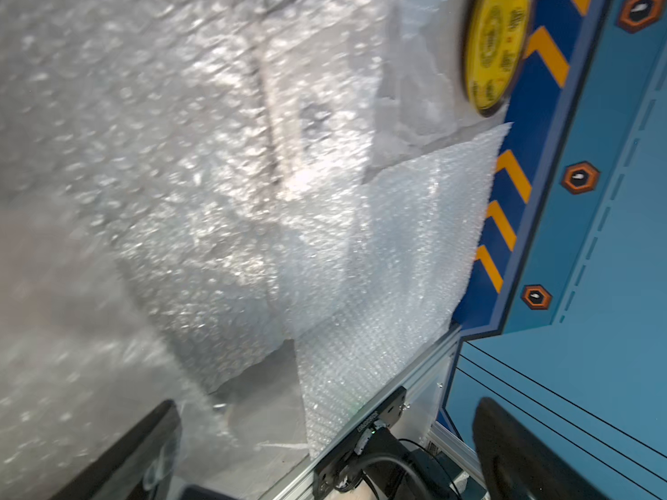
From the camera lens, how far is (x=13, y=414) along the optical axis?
14.5 cm

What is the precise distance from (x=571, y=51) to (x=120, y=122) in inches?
21.96

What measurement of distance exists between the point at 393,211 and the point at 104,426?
274 mm

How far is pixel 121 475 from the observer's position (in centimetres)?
6.6

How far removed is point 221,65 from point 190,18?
0.072ft

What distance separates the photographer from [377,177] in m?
0.276

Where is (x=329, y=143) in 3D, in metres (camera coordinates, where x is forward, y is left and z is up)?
(0.201, 0.003, 0.067)

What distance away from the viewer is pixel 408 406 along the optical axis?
1.860ft

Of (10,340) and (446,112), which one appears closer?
(10,340)

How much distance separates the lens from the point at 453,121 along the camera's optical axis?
0.344 meters

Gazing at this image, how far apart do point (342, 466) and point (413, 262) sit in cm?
29.1

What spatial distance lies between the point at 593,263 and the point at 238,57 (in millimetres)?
554

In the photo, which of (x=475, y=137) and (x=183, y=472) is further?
(x=475, y=137)

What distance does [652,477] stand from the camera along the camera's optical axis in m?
0.479

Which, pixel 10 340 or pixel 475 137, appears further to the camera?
pixel 475 137

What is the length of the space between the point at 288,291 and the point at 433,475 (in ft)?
1.083

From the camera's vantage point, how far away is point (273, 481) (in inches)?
13.10

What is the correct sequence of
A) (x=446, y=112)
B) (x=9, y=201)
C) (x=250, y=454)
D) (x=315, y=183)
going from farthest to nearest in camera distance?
(x=446, y=112) → (x=250, y=454) → (x=315, y=183) → (x=9, y=201)

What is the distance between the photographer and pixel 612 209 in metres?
0.434

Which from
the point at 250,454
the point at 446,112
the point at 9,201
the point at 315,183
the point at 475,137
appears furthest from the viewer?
the point at 475,137

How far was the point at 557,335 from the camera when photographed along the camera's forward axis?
1.726 ft

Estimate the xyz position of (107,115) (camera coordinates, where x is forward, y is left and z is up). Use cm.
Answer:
(13.2, 10.1, 5.6)

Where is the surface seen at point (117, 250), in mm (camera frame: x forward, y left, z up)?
(153, 110, 0)
